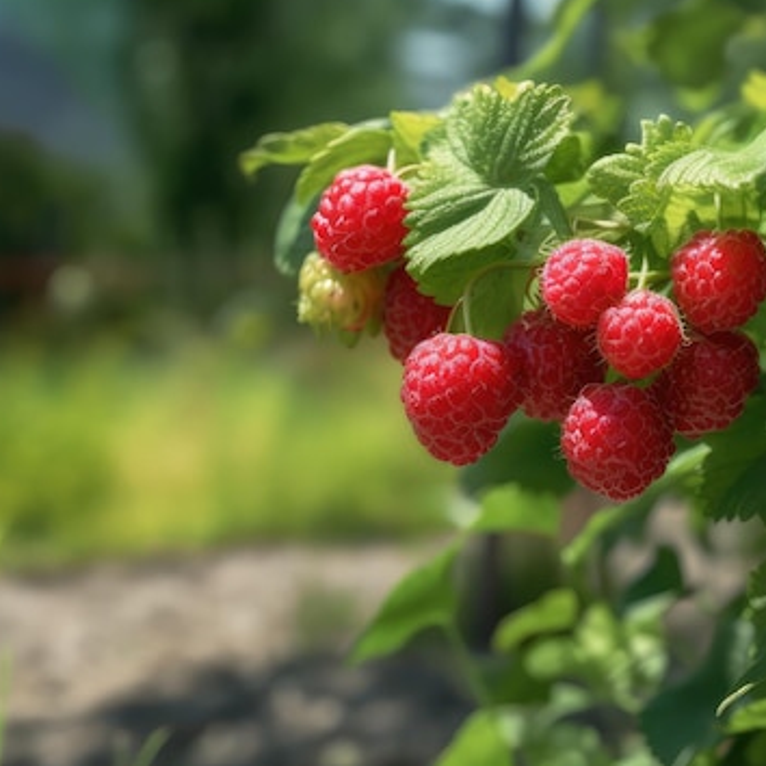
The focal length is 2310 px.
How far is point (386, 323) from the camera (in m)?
0.454
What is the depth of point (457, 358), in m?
0.413
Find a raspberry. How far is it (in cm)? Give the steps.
Pixel: (459, 394)
Opposite edges: (457, 334), (459, 464)
Apparent size = sqrt((459 - 457)^2 + (464 - 334)^2) = 130 px
True size ≈ 2.3 cm
Distance from the camera = focal length * true size / apparent size = 2310 * 2.3 / 130 = 40.9 cm
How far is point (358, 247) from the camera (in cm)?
43.0
